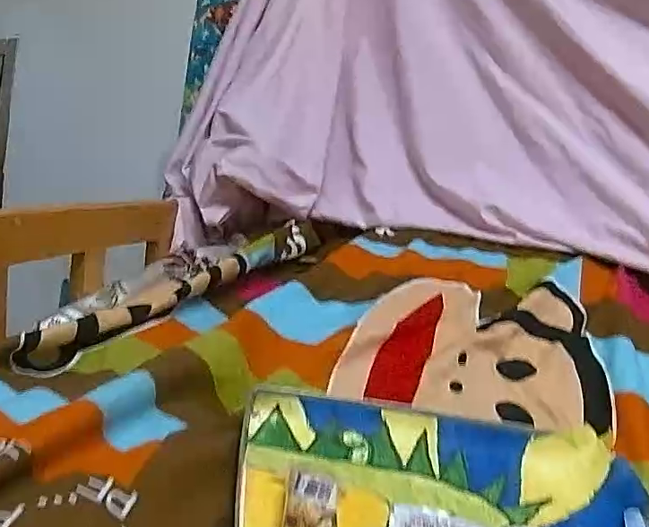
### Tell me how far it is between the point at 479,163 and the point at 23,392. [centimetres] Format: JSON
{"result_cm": 73.0}

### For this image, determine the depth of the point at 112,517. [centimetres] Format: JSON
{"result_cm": 34.5}

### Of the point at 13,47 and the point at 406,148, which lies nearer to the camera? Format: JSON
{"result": "point at 406,148"}

